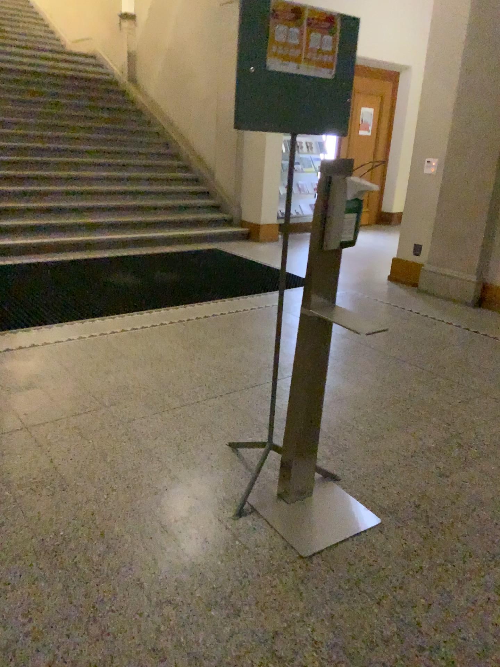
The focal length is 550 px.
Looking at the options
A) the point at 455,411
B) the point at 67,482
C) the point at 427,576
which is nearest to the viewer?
the point at 427,576

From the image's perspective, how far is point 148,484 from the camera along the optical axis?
229 cm

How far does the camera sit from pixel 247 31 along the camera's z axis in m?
1.81

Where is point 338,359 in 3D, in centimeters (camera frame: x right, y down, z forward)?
(60, 22, 371)

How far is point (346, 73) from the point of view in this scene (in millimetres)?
2014

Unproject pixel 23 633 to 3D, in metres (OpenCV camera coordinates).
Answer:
(-0.65, 0.88, 1.59)

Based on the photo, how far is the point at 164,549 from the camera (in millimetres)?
1942

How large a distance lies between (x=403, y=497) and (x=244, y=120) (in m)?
1.62

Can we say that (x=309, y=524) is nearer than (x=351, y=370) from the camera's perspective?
Yes

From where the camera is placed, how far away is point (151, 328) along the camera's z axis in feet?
13.5

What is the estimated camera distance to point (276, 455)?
2.57 m

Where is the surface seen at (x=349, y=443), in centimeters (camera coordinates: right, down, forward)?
(49, 57, 270)

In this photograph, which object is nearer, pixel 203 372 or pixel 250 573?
pixel 250 573

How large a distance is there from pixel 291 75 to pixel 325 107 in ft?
0.55

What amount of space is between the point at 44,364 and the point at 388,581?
2.38m

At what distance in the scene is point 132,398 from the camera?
3025 millimetres

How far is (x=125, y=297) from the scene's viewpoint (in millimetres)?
4758

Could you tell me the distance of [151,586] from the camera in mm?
1782

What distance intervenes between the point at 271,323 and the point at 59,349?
5.26 ft

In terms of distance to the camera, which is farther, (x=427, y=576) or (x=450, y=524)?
(x=450, y=524)

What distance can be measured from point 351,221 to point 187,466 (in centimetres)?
130

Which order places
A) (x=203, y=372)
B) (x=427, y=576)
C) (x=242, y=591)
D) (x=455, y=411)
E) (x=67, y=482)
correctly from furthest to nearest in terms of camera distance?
(x=203, y=372) > (x=455, y=411) > (x=67, y=482) > (x=427, y=576) > (x=242, y=591)

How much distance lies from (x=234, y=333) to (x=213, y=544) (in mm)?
2252
